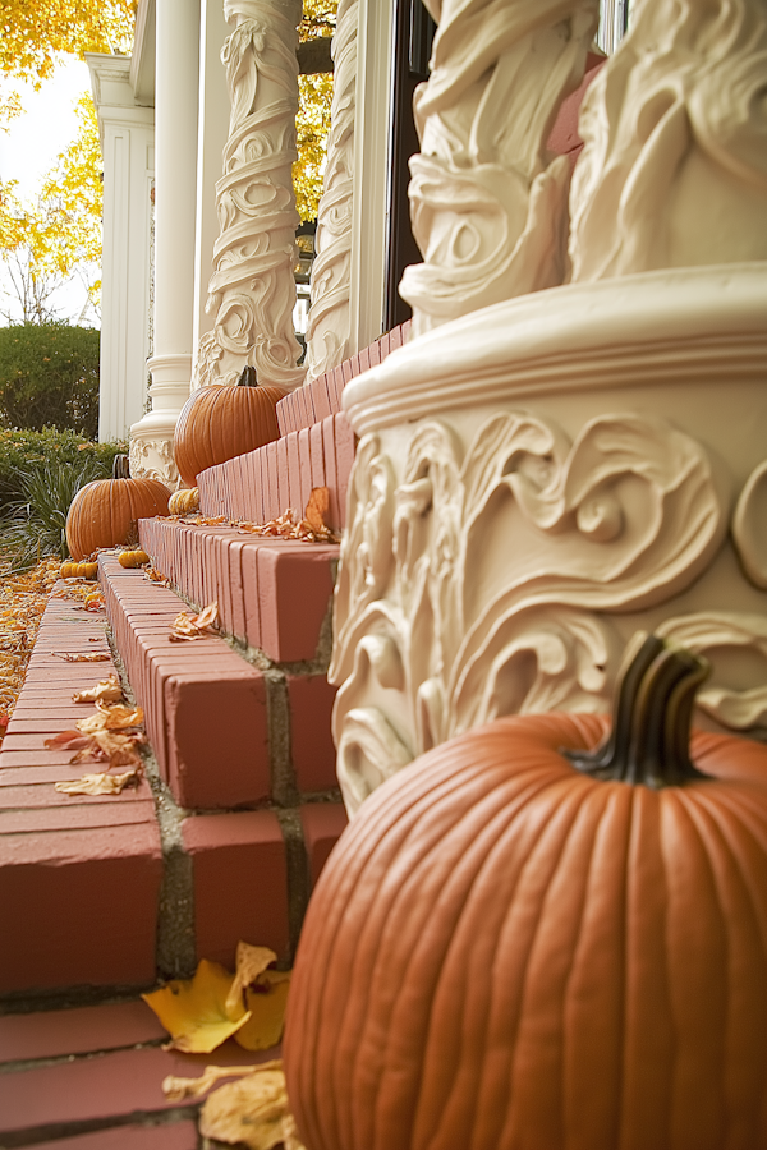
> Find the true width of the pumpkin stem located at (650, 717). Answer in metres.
about 0.059 metres
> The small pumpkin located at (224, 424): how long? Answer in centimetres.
about 30.2 centimetres
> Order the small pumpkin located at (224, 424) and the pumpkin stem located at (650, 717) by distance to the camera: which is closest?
the pumpkin stem
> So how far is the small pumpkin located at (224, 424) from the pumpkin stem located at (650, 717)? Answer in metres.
about 2.174 metres
